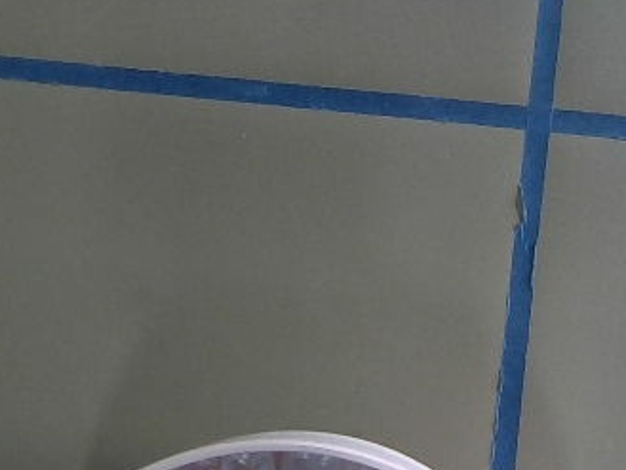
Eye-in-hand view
[request] Work out how far the spot at (168, 265) is from the camera's viewpoint. [m]
[reply] 0.393
[request] Find the depth of the spot at (46, 273). [m]
[reply] 0.402
[request] Length of the straight line joining the spot at (25, 63) and the spot at (449, 396) (m)?
[reply] 0.234
[request] Where along the depth axis is the spot at (449, 396), counting from the camera (m)?
[reply] 0.377
[request] If I'm looking through this camera, how far away is the spot at (25, 63) (m)?
[reply] 0.398
[request] Find the distance between the spot at (233, 375) and the camera. [m]
[reply] 0.392
[request] In three-dimensional space, how far apart are the spot at (193, 137) and the spot at (217, 432) (m)?
[reply] 0.127
[request] Camera distance of the spot at (193, 137) (m)?
[reply] 0.388
